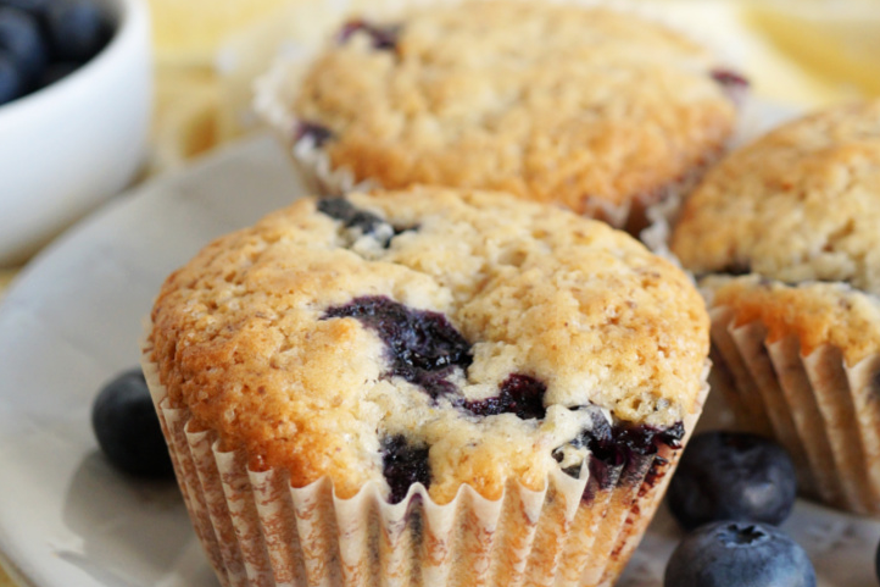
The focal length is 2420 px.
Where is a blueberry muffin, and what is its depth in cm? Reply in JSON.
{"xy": [424, 419], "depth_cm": 30.4}
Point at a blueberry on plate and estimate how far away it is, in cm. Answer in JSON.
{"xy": [739, 583], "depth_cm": 30.4}
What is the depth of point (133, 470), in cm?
32.5
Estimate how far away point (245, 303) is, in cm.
31.7
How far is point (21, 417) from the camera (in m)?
0.332
